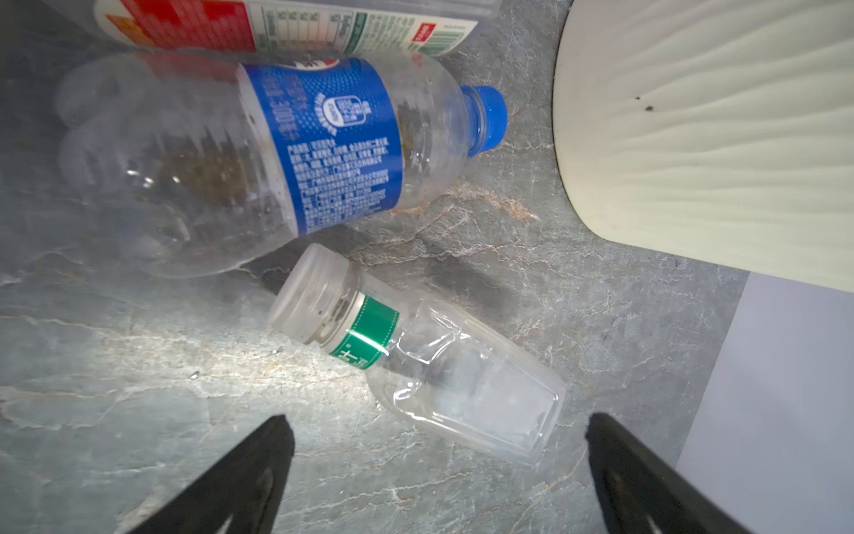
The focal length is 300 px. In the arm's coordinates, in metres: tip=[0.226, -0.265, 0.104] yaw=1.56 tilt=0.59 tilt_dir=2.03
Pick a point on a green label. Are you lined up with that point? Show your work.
Green label: pixel (363, 345)
Going straight down, the gripper lands at: (373, 362)
Offset right in the picture ≈ -0.004 m
Offset up in the picture ≈ 0.008 m
Picture right, in the arm's axes = (cos(yaw), sin(yaw)) = (cos(1.56), sin(1.56)) = (0.011, 1.000)
Picture up, in the arm's axes = (-sin(yaw), cos(yaw)) = (-1.000, 0.011)
Move = offset right × picture right + offset up × picture up = -0.004 × (0.011, 1.000) + 0.008 × (-1.000, 0.011) = (-0.008, -0.004) m
Target = tip + move = (0.226, -0.265) + (-0.008, -0.004) = (0.218, -0.269) m
Length of the move = √((-0.008)² + (-0.004)²) = 0.009 m
Lined up (within 0.02 m)? 0.009 < 0.02, so yes
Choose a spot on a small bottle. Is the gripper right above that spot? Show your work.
Small bottle: pixel (449, 375)
Going straight down, the gripper lands at: (373, 362)
Offset right in the picture ≈ 0.035 m
Offset up in the picture ≈ -0.012 m
Picture right, in the arm's axes = (cos(yaw), sin(yaw)) = (cos(1.56), sin(1.56)) = (0.011, 1.000)
Picture up, in the arm's axes = (-sin(yaw), cos(yaw)) = (-1.000, 0.011)
Move = offset right × picture right + offset up × picture up = 0.035 × (0.011, 1.000) + (-0.012) × (-1.000, 0.011) = (0.012, 0.035) m
Target = tip + move = (0.226, -0.265) + (0.012, 0.035) = (0.238, -0.230) m
Length of the move = √(0.012² + 0.035²) = 0.037 m
Lined up (within 0.02 m)? 0.037 ≥ 0.02, so no
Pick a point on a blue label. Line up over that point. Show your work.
Blue label: pixel (327, 110)
Going straight down, the gripper lands at: (373, 362)
Offset right in the picture ≈ -0.016 m
Offset up in the picture ≈ 0.094 m
Picture right, in the arm's axes = (cos(yaw), sin(yaw)) = (cos(1.56), sin(1.56)) = (0.011, 1.000)
Picture up, in the arm's axes = (-sin(yaw), cos(yaw)) = (-1.000, 0.011)
Move = offset right × picture right + offset up × picture up = -0.016 × (0.011, 1.000) + 0.094 × (-1.000, 0.011) = (-0.094, -0.015) m
Target = tip + move = (0.226, -0.265) + (-0.094, -0.015) = (0.132, -0.280) m
Length of the move = √((-0.094)² + (-0.015)²) = 0.095 m
Lined up before moving (within 0.02 m)? 0.095 ≥ 0.02, so no
